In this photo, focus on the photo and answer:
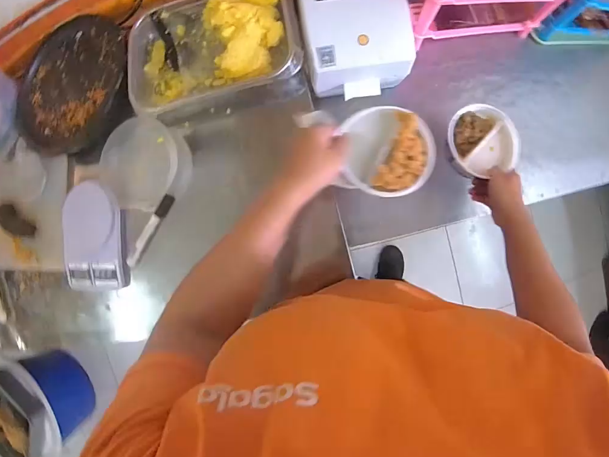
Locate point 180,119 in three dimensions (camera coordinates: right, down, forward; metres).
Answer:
(-0.219, -0.183, 0.601)

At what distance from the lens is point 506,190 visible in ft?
1.63

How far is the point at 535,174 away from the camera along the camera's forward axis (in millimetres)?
647

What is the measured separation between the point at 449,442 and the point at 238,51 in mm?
592

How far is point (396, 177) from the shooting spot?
486 millimetres

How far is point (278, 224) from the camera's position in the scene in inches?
17.34

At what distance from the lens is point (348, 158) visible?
0.48 m

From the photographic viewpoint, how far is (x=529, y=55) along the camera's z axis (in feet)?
2.13

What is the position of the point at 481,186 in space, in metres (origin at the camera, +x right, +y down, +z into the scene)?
(0.292, -0.067, 0.566)

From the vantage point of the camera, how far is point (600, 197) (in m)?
1.27

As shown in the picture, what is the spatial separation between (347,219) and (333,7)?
367mm

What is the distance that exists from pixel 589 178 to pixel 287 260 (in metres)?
0.69

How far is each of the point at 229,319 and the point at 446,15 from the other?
684 millimetres

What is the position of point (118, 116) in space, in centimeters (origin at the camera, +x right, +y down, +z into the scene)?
(-33.9, -19.2, 58.8)

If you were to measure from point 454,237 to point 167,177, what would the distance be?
115.4 cm

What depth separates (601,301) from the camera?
53.02 inches

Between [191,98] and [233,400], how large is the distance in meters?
0.52

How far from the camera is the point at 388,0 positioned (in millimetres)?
514
